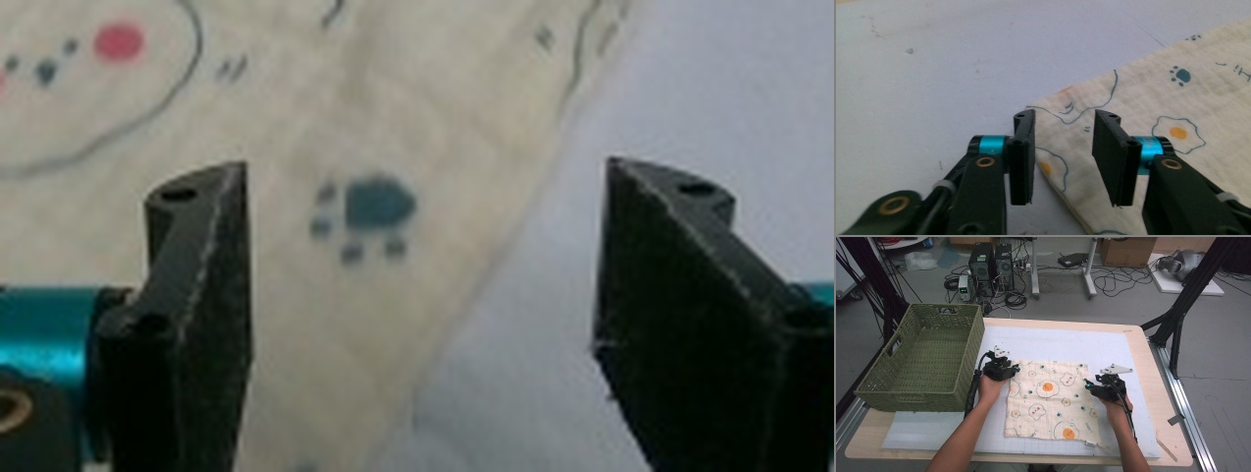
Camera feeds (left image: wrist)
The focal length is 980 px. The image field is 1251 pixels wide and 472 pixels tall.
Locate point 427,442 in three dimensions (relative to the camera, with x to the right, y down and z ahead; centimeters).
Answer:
(0.1, 2.6, 12.7)

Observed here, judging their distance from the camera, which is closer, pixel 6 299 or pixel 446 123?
pixel 6 299

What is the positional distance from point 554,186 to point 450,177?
15 millimetres

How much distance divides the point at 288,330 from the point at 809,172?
0.273 feet

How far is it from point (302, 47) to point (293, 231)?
35mm

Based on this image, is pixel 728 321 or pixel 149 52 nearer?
pixel 728 321

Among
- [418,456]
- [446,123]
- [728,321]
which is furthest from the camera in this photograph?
[446,123]

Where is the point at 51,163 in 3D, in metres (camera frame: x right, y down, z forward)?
(-0.055, -0.011, 0.142)

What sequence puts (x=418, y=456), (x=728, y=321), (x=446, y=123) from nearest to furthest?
(x=728, y=321), (x=418, y=456), (x=446, y=123)

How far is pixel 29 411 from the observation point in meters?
0.066

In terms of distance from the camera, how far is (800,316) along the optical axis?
75 mm

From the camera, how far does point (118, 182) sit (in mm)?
142

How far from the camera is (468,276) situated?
14.0 centimetres

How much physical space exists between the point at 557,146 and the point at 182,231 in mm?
79

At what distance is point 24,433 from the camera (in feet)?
0.208

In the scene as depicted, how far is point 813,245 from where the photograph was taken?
14.8cm

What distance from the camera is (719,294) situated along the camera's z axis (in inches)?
3.16

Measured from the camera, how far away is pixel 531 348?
0.444 ft

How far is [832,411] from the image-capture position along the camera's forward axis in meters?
0.073

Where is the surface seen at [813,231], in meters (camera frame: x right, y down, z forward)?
(0.058, -0.001, 0.149)

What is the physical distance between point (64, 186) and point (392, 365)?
0.055 meters

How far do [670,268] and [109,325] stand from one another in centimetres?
4.9

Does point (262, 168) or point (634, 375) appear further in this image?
point (262, 168)
